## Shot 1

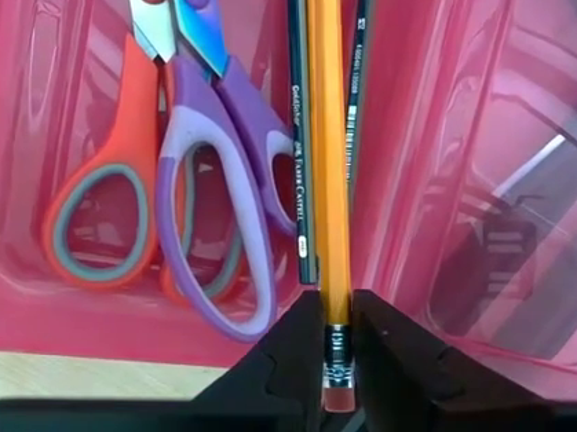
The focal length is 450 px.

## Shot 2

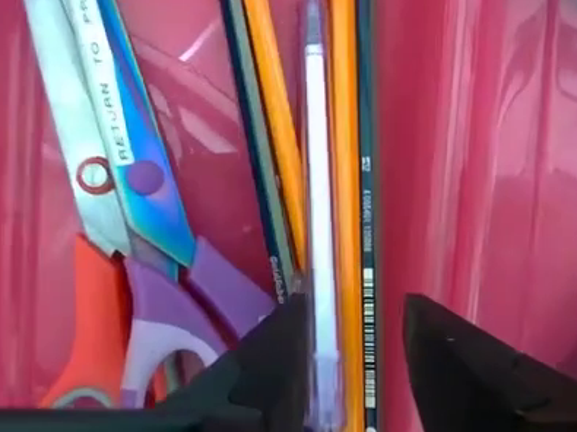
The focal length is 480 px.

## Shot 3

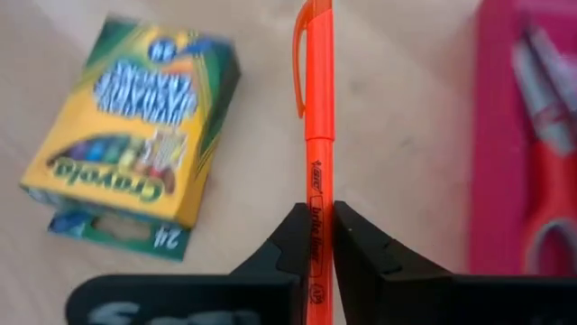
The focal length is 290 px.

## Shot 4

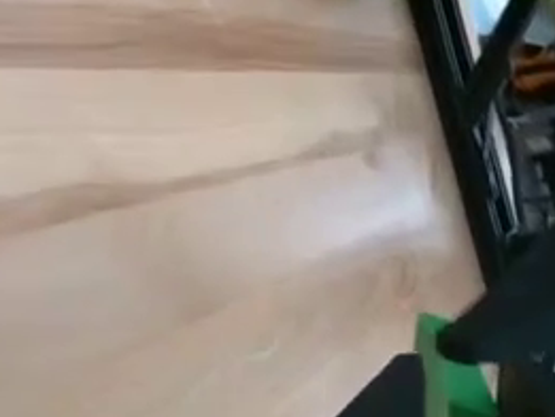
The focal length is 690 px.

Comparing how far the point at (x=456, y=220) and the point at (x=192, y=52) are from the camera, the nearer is the point at (x=192, y=52).
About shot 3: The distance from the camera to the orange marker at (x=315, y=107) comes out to 10 centimeters.
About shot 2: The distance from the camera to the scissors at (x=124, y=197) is 13 centimeters.
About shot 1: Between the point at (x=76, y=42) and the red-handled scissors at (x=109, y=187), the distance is 5 centimeters.
